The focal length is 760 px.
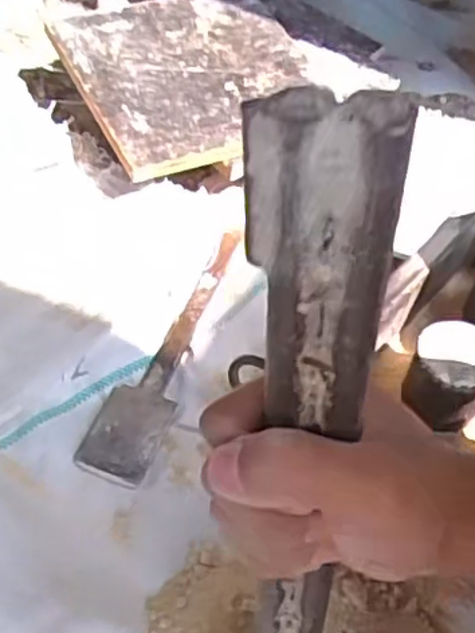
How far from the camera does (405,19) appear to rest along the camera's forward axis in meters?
0.92

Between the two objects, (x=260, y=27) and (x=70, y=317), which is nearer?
(x=70, y=317)

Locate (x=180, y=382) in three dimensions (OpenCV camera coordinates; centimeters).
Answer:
(-4.9, 5.7, 65.8)

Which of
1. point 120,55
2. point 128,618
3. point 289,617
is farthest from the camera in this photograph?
point 120,55

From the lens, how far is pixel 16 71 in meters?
0.85

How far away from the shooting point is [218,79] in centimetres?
77.4

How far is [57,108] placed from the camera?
79.4 cm

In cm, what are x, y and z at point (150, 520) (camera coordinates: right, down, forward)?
(-6.5, 15.3, 57.2)

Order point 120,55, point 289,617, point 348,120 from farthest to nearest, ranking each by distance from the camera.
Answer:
point 120,55, point 289,617, point 348,120

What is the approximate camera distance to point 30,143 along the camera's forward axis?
0.79 meters

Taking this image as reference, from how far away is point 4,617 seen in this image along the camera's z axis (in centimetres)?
51.2

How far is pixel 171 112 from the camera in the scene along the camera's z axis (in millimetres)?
740

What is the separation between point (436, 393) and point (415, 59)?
51.1 centimetres

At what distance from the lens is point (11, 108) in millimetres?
819

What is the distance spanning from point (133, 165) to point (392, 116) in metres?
0.56

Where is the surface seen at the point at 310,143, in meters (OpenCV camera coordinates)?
(0.016, -0.037, 0.165)

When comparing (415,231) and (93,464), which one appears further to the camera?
(415,231)

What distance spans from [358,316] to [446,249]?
41.4cm

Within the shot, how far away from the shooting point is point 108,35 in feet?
2.58

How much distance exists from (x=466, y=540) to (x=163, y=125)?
1.816 feet

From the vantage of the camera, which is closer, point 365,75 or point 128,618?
point 128,618

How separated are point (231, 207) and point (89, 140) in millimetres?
163
